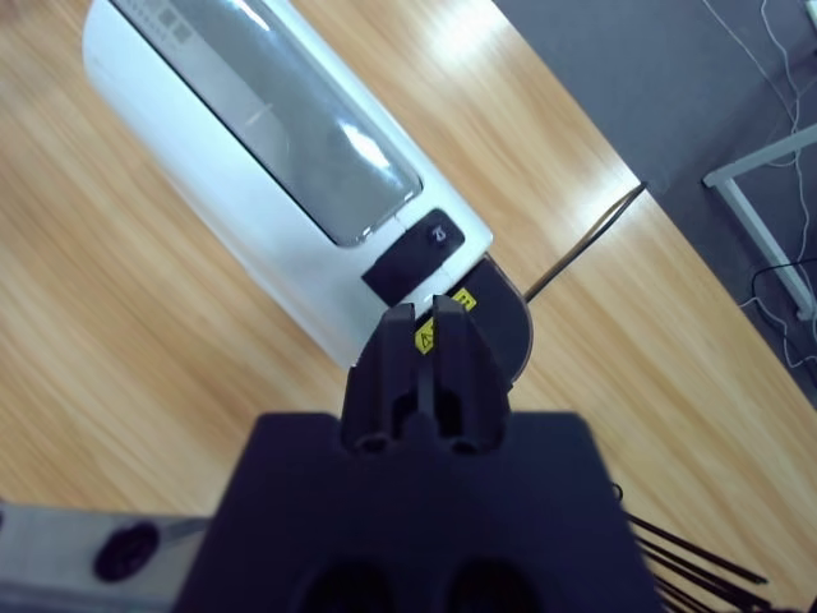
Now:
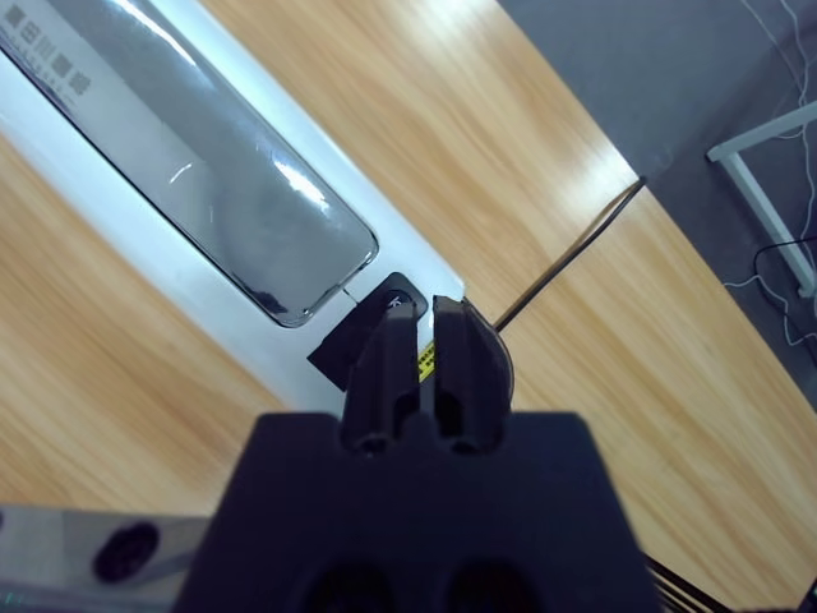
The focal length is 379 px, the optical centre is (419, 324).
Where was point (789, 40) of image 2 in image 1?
[780, 73]
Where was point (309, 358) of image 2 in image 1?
[363, 277]
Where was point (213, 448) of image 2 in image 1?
[237, 419]
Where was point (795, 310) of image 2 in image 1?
[794, 333]
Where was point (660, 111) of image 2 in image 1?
[657, 139]
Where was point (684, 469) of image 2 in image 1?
[691, 462]
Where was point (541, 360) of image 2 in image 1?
[551, 349]
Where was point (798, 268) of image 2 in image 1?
[796, 291]
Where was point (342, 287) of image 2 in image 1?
[394, 215]
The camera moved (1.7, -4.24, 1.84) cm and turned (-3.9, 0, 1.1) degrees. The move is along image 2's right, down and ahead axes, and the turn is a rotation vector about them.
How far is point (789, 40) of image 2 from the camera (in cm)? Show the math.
Match in image 1: (780, 73)
Lens distortion: too large to triangulate
Depth ~ 157.9 cm
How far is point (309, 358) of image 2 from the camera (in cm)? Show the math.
Match in image 1: (363, 277)
Lens distortion: small
Corrected for the turn = (363, 277) rotated by (3.9, 0, -1.1) degrees = (361, 252)
Disparity in y = 252 - 358 = -106 px
Pixels from centre = 252 - 324 = -72 px
Depth = (focal length * move down - pixels from centre * move ahead) / disparity = (379 * (-4.24) - (-72) * 1.84) / (-106) = (-1606.96 - (-132.48)) / (-106) = -1474.48 / (-106) = 13.9 cm
